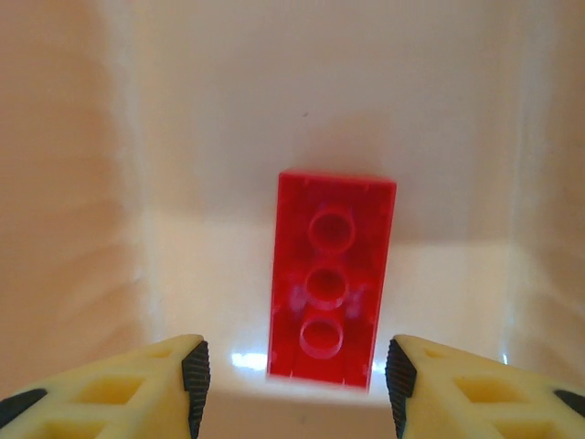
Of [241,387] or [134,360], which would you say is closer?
[134,360]

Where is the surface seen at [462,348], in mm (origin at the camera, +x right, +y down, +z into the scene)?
(58, 46, 124)

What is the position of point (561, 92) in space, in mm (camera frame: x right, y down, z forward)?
(76, -35, 101)

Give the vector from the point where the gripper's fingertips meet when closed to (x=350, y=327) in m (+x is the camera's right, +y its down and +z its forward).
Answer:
(0.016, -0.002, 0.013)

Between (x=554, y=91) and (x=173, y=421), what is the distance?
0.421 feet

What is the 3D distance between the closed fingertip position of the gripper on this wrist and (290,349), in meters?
0.018

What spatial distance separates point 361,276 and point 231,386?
77mm

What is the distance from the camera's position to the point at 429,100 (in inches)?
4.29

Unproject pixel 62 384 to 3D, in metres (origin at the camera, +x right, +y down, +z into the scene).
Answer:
(-0.043, 0.031, 0.065)

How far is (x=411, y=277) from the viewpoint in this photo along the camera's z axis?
121 millimetres

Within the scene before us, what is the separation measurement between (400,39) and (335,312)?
0.084 meters

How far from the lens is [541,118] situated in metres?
0.104

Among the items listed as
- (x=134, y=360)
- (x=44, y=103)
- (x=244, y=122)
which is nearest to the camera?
(x=134, y=360)

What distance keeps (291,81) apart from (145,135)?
0.174 feet

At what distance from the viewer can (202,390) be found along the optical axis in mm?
88

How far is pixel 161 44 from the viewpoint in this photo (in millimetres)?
115

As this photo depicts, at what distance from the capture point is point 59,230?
0.102 meters

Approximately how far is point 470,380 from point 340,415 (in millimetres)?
82

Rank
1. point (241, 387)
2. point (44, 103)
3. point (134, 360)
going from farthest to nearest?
point (241, 387) → point (44, 103) → point (134, 360)

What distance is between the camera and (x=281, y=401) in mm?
139

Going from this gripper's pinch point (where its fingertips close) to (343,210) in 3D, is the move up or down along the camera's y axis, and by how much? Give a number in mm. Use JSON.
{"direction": "up", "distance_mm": 37}

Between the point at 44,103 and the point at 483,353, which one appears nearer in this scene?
the point at 44,103

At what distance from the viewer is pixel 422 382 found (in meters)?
0.069

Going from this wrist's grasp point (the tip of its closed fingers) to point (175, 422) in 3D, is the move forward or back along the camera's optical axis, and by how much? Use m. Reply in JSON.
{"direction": "back", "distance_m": 0.023}

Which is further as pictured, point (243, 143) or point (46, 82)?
point (243, 143)

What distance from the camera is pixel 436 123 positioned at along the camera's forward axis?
11.0 cm

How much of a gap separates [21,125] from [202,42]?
0.187ft
